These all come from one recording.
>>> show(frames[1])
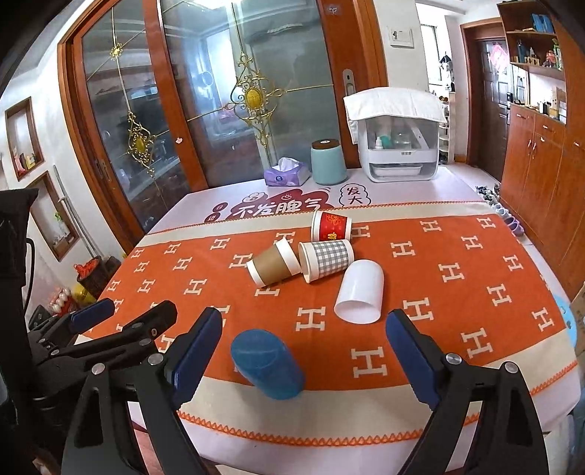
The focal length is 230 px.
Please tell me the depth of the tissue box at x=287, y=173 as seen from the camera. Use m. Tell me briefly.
The depth is 0.774 m.
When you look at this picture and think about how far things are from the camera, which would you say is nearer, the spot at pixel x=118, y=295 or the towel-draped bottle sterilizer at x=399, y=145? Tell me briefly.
The spot at pixel x=118, y=295, by the look of it.
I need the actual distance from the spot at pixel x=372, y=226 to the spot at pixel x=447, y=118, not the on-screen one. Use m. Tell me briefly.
I get 3.110 m.
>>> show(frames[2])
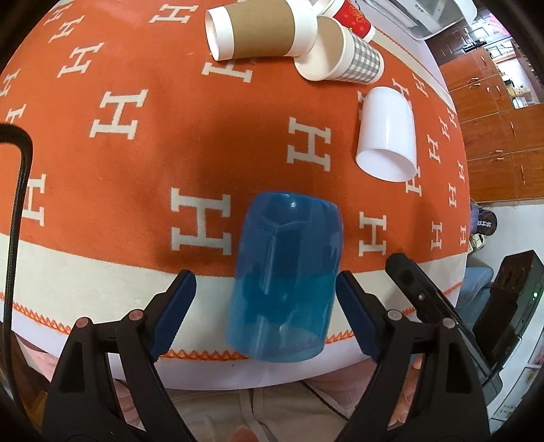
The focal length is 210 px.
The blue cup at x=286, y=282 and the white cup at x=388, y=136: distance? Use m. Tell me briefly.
0.153 m or so.
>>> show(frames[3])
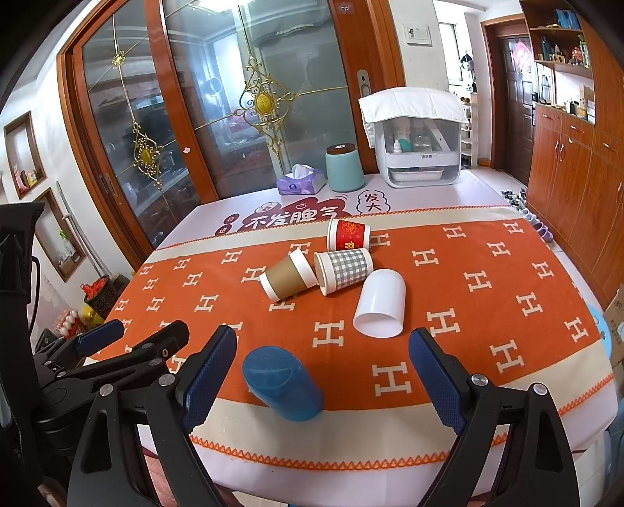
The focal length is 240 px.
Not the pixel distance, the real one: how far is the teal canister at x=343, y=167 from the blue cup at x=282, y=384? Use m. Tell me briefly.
It's about 0.633 m.
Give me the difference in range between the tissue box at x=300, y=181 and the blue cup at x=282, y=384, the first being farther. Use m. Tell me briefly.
It's 0.543 m deeper.
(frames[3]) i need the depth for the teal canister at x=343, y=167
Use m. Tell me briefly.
Looks like 0.676 m.
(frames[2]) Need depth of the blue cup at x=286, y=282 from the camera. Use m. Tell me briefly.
The blue cup at x=286, y=282 sits about 0.112 m away.
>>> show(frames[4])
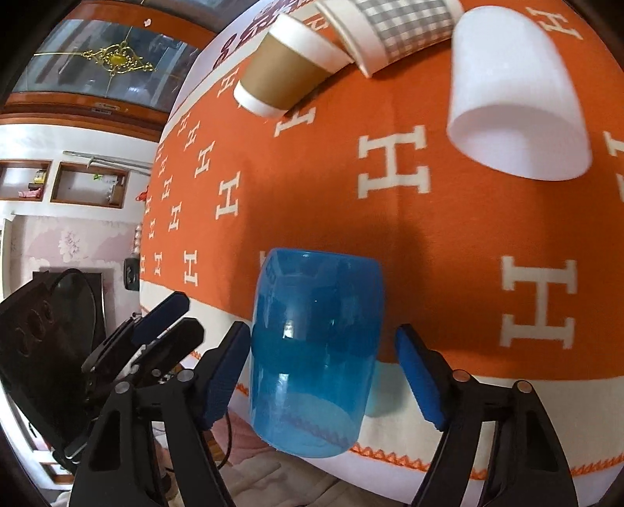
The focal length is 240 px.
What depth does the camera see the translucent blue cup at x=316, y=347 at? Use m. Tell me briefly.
Looks like 0.093 m.
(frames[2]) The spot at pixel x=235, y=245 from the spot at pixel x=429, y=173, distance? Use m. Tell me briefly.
roughly 0.326 m
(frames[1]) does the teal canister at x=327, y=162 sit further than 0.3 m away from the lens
yes
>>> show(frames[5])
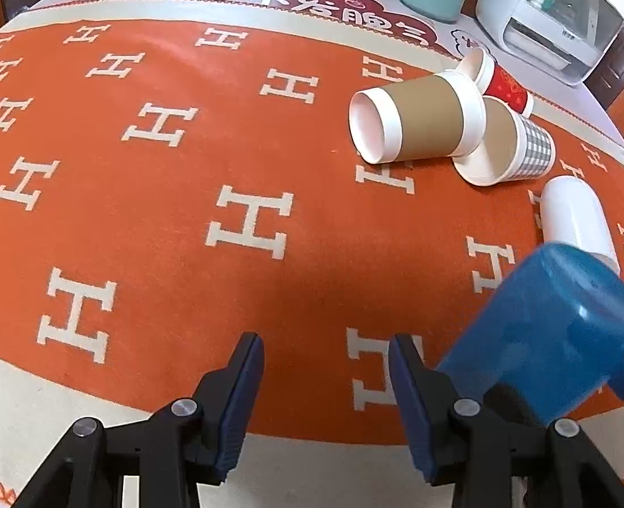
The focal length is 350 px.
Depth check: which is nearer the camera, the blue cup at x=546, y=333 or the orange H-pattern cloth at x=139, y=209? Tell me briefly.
Closer: the blue cup
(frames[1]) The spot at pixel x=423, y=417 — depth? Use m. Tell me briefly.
It's roughly 0.182 m from the lens.
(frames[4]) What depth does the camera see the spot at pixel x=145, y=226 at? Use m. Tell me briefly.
Depth: 0.499 m.
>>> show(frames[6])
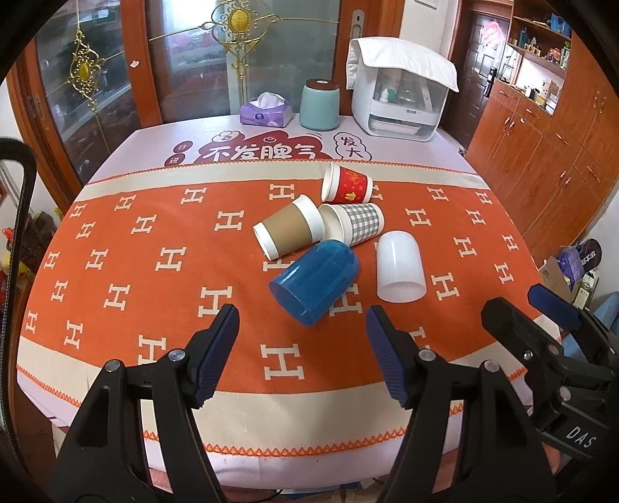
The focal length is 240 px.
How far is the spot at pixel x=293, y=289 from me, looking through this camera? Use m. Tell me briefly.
It's roughly 0.259 m from the lens.
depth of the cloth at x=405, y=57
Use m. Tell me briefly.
I'd estimate 0.432 m.
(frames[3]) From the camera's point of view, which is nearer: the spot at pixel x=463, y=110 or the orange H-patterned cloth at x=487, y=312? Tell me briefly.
The orange H-patterned cloth at x=487, y=312, it seems.
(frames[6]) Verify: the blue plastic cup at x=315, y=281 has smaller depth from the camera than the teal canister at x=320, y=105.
yes
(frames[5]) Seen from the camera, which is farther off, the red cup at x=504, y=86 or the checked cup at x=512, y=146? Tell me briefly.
The red cup is further away.
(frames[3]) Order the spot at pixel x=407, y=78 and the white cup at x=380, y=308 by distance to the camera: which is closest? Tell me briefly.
The white cup at x=380, y=308 is the nearer one.
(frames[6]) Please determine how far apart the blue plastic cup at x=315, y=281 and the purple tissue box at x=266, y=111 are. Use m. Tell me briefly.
Best guess: 0.546 m.
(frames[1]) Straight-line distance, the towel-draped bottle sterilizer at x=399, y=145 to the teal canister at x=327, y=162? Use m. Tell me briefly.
I get 0.240 m.
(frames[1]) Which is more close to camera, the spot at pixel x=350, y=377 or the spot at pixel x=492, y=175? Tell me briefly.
Closer: the spot at pixel x=350, y=377
